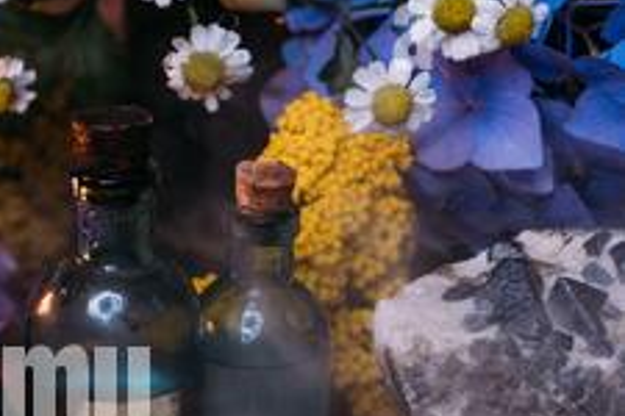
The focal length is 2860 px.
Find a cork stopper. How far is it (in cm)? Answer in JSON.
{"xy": [112, 142], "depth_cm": 73.1}
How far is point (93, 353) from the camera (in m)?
0.758
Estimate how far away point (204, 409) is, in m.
0.777
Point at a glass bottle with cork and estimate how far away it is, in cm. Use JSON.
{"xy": [137, 378], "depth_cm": 75.8}
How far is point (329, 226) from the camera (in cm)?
78.2
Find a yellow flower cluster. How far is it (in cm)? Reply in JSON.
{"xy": [348, 234], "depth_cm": 78.4}
